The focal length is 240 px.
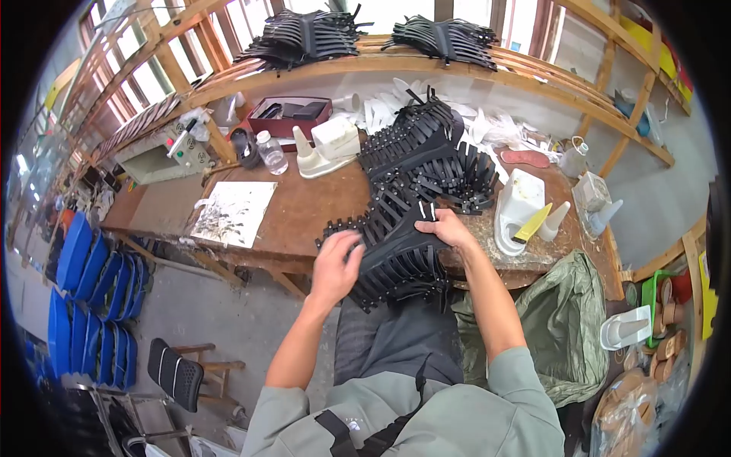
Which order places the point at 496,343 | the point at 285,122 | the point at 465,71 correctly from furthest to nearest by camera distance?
the point at 285,122 > the point at 465,71 > the point at 496,343

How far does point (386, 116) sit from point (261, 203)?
49.5 cm

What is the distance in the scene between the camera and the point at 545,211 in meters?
0.433

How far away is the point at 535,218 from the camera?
0.452 meters

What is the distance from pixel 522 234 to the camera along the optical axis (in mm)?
479

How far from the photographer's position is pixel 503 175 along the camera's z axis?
2.099 ft

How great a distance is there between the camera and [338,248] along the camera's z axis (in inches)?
15.18

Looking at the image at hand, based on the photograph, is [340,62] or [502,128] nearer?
[340,62]

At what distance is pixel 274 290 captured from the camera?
1.269 metres

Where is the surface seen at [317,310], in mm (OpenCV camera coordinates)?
(-78, 122, 367)

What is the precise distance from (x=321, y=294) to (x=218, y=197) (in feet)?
2.011

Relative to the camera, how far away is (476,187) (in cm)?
58.1

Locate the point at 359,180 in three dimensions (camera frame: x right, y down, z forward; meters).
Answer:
(-0.017, -0.163, 0.675)

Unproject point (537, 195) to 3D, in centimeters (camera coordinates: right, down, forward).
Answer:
(42.2, -10.0, 46.0)

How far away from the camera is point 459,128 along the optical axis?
2.252 ft

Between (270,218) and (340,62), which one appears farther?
(270,218)

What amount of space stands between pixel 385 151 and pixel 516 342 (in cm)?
58.8

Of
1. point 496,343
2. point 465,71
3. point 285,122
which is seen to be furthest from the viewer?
point 285,122

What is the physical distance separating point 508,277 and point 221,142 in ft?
3.391

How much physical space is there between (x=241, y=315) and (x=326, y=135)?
1.180 metres

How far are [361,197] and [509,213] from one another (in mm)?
399

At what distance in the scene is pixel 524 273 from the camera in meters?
0.522

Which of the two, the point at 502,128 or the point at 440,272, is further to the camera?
the point at 502,128
